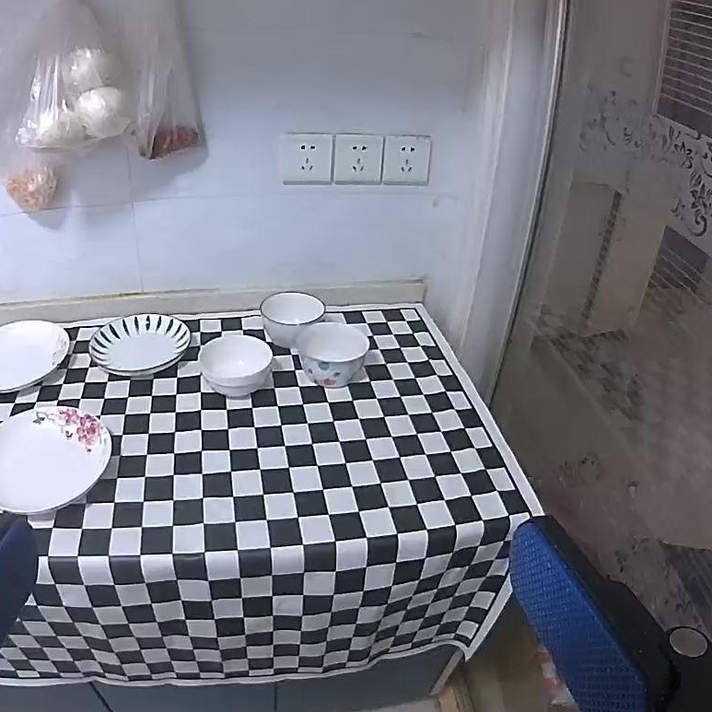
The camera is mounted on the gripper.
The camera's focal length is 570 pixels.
| Euclidean distance the plate at (39, 460) to the white bowl at (233, 364) | 342 millimetres |
| distance from camera to the white bowl at (233, 364) | 914 millimetres |
| the white bowl at (233, 364) est. width | 115 millimetres |
